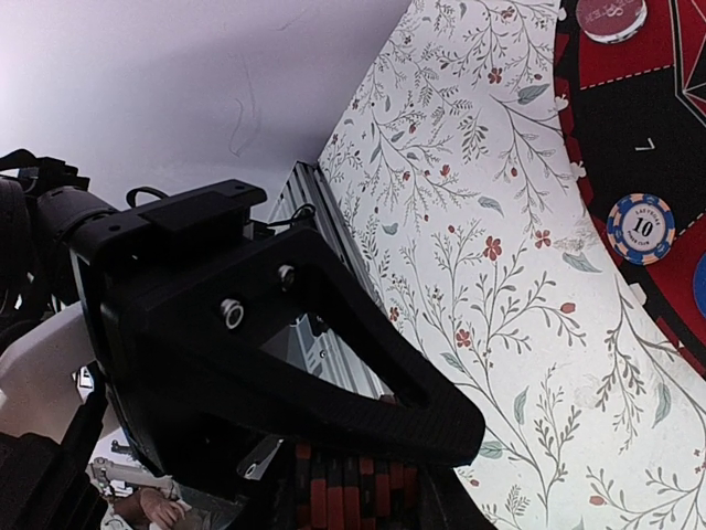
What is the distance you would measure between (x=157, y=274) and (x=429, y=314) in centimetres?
28.3

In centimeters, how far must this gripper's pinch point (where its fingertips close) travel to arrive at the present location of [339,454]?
2.4

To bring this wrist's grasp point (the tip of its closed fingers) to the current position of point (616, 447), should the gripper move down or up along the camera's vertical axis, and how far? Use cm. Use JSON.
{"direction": "down", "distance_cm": 6.1}

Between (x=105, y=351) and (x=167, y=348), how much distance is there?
1.29 inches

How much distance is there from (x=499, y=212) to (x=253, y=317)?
0.244 m

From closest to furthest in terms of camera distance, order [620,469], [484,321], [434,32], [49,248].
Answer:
1. [49,248]
2. [620,469]
3. [484,321]
4. [434,32]

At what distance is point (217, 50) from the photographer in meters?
0.468

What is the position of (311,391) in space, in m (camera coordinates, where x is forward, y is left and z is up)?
(0.071, 0.009, -0.025)

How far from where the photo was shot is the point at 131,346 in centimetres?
6.9

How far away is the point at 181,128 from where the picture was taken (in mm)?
539

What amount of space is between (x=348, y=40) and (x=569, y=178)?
42.8 cm

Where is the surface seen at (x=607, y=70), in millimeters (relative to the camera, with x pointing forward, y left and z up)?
(208, -185, 141)

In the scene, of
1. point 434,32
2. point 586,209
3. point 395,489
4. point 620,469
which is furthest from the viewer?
point 434,32

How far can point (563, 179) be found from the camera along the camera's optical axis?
0.240m

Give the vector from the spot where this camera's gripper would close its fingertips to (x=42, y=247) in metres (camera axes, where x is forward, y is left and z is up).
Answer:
(0.026, 0.131, 0.059)

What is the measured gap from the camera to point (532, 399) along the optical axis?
234 mm

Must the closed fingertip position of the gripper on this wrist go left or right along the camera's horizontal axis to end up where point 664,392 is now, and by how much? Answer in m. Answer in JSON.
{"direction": "right", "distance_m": 0.178}

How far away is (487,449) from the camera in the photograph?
0.835ft

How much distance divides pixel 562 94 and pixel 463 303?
188mm

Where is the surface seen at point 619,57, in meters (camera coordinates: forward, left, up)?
(0.198, -0.192, 0.149)

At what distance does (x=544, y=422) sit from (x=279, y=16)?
0.575 metres

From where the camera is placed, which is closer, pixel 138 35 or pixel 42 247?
pixel 42 247

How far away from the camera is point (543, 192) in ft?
0.831

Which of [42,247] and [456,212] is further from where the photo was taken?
[456,212]

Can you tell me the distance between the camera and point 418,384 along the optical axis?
83 mm

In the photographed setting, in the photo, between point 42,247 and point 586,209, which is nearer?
point 42,247

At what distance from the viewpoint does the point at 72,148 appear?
0.485m
